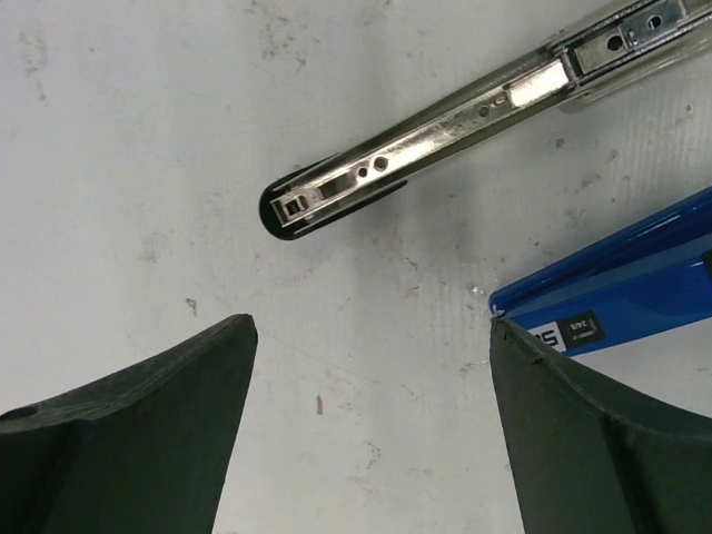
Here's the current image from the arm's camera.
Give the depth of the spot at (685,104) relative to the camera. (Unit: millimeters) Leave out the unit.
184

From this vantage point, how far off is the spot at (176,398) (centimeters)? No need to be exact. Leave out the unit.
10

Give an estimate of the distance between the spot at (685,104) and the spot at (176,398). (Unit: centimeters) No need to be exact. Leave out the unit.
21

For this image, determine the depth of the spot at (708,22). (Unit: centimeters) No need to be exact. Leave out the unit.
17

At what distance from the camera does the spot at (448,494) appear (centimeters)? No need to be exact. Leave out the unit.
26

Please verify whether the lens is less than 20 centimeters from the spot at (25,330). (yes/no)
No

